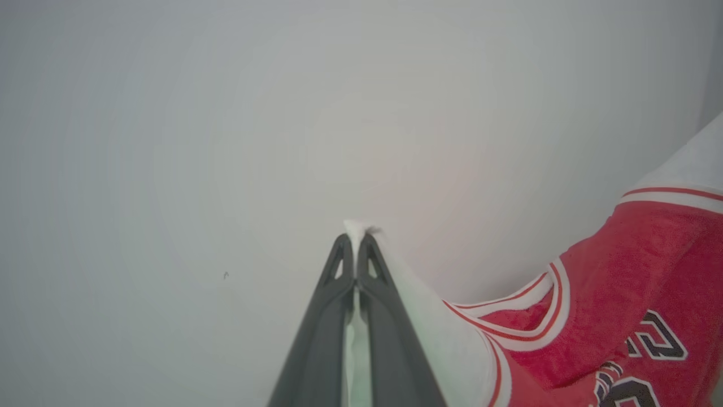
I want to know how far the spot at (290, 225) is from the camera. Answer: 32.0 centimetres
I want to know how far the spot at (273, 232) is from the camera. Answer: 31.6 centimetres
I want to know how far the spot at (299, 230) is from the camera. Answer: 32.3 centimetres
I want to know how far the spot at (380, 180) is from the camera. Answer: 34.1 centimetres
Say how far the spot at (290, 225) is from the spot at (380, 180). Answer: 12.0 centimetres
